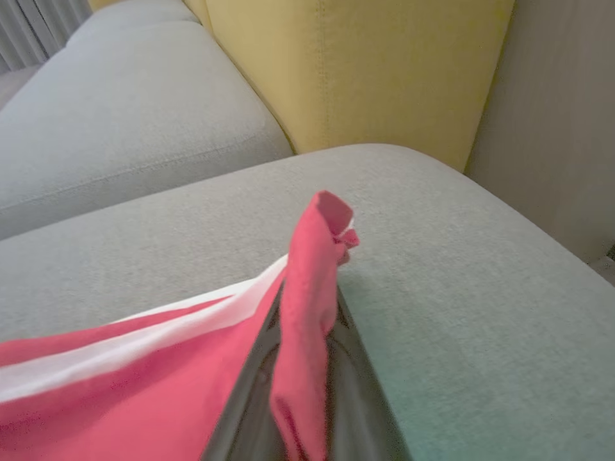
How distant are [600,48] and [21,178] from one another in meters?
0.76

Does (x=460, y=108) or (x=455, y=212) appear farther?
(x=460, y=108)

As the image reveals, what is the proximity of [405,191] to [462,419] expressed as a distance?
0.634 feet

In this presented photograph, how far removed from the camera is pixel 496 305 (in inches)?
7.47

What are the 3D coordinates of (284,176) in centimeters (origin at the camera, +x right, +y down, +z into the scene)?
(-2.3, -5.4, 32.5)

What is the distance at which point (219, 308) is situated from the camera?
16.5 cm

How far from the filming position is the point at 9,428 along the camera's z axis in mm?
133

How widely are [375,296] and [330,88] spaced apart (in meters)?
0.32

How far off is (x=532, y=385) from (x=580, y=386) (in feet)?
0.08

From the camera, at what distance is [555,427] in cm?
13.8

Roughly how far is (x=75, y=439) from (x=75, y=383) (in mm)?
24

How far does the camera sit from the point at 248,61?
2.239ft

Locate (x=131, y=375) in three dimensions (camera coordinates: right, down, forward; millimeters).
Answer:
(-85, 70, 145)

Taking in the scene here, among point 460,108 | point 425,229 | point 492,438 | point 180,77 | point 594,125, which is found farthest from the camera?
point 180,77

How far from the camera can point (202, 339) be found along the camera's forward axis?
156 mm

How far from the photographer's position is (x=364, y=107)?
1.450 ft

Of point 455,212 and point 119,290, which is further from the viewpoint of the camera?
point 455,212

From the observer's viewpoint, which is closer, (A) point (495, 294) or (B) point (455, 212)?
(A) point (495, 294)

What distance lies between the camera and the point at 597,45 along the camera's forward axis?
37.9 cm

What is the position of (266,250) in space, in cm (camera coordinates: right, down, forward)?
(-3.1, 1.5, 23.2)

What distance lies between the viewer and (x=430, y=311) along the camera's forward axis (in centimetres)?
18.7

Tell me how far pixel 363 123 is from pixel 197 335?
38.5cm

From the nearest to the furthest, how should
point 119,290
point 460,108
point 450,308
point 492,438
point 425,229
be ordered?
point 492,438 → point 450,308 → point 119,290 → point 425,229 → point 460,108
